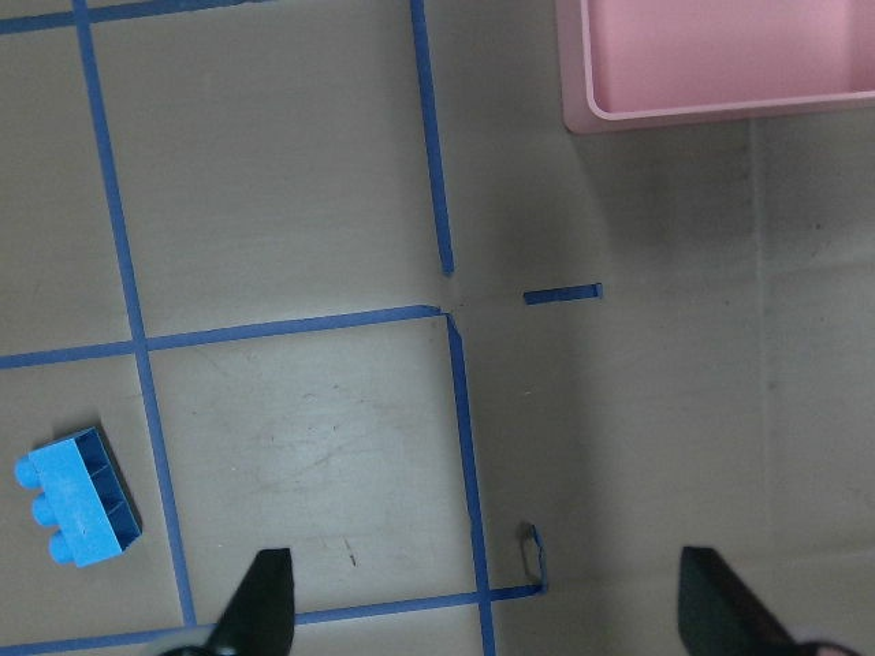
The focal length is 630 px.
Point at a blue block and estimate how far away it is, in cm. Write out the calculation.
Location: (84, 502)
Opposite edges: (52, 442), (102, 559)
Apparent span = √((102 - 52)² + (559 - 442)²) = 127 px
Real span ≈ 9.6 cm
Depth = focal length · real span / apparent span = 630 · 9.6 / 127 = 47.6 cm
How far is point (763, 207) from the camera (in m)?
0.481
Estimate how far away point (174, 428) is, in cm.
49.6
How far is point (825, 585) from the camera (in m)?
0.524
